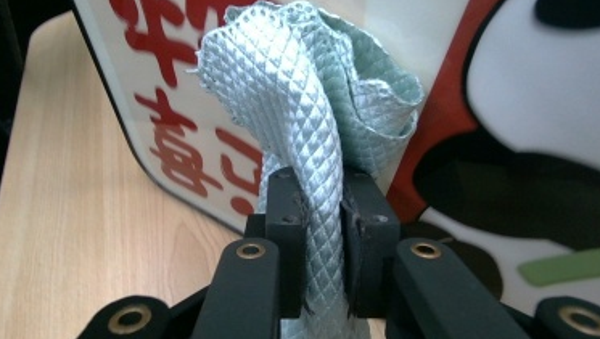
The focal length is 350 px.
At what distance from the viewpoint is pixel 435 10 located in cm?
6.9

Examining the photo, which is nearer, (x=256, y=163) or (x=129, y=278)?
(x=256, y=163)

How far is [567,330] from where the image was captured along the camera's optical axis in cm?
5.3

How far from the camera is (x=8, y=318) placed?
0.597 feet

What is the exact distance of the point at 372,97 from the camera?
7.6 cm

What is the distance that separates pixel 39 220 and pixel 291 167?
0.682 ft

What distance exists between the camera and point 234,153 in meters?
0.137

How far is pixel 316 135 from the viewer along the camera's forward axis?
81 mm

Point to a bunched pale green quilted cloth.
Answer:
[319, 89]

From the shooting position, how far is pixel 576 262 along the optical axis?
8.3 centimetres

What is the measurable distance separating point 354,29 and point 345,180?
0.121ft

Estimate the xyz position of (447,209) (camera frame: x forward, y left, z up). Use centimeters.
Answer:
(9.5, -4.0, -1.1)

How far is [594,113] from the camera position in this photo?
2.54 inches

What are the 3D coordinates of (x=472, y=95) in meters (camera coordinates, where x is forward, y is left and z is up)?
(0.075, -0.036, 0.016)

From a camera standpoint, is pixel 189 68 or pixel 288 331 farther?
pixel 189 68

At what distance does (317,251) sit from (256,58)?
4.6 cm

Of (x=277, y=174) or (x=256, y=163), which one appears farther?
(x=256, y=163)

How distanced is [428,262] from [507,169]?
31mm
